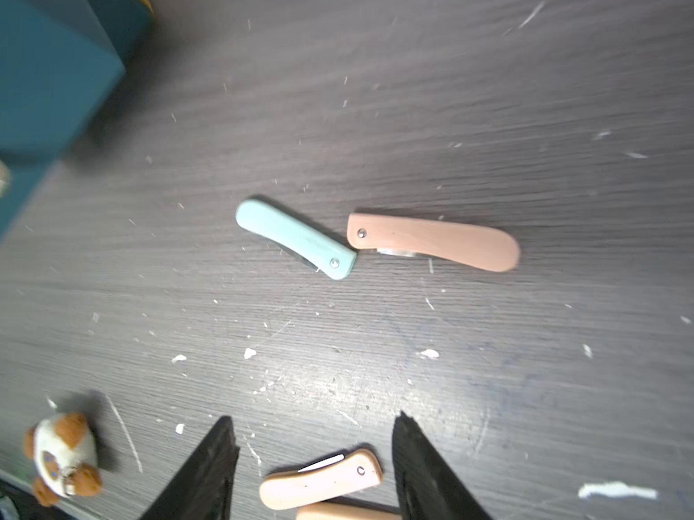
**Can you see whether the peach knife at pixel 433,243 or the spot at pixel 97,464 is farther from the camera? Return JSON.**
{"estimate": "spot at pixel 97,464"}

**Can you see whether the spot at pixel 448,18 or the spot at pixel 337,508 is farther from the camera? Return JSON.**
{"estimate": "spot at pixel 337,508"}

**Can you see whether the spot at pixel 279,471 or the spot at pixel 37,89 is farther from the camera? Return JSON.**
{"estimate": "spot at pixel 279,471"}

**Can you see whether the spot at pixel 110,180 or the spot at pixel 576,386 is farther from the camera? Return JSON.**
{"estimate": "spot at pixel 110,180"}

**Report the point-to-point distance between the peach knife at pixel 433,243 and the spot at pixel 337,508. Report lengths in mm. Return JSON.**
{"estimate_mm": 190}

